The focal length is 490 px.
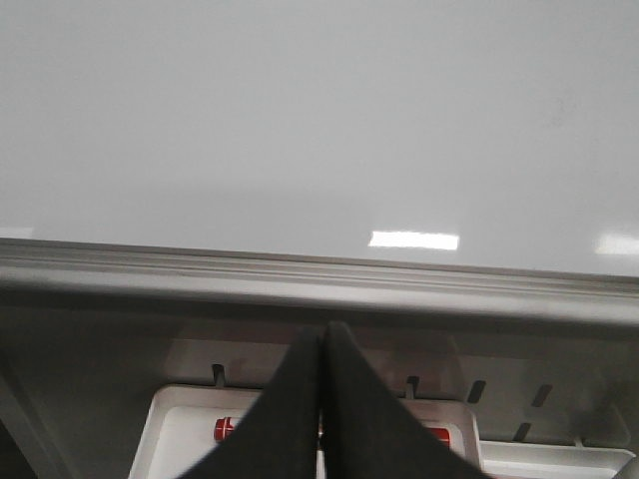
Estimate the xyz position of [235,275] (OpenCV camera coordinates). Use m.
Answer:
(-0.036, 0.019, 0.197)

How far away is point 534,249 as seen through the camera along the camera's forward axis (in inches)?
7.70

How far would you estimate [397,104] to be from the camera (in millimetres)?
197

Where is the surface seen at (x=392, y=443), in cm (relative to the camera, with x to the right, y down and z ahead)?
(1.0, 3.0, 6.8)

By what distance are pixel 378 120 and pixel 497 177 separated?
0.173 feet

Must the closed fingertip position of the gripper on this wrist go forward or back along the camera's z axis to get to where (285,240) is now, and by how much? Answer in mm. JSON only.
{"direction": "forward", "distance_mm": 80}

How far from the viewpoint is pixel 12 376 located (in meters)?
0.309

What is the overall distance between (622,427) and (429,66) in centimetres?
28.0

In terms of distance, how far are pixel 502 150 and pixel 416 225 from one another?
0.148 feet

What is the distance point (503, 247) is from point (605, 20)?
0.323 ft

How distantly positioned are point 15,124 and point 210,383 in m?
0.199

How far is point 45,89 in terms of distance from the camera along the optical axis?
0.199m

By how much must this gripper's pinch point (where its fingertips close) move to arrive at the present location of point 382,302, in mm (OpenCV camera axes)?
(23, -2, 77)

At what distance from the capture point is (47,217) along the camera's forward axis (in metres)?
0.199

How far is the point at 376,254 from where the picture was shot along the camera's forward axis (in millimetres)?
196

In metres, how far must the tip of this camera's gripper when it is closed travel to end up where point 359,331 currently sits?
0.097

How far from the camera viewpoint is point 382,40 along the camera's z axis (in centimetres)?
19.7

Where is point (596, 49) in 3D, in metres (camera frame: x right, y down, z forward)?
(0.108, -0.071, 0.195)

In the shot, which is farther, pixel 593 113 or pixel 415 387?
pixel 415 387

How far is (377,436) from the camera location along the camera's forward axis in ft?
0.230

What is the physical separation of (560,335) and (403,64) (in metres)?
0.128

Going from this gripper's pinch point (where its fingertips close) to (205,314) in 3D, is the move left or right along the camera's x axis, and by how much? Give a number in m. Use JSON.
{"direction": "left", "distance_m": 0.050}

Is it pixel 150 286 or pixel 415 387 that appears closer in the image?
pixel 150 286

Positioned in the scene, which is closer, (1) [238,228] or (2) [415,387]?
(1) [238,228]

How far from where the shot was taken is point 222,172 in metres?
0.198
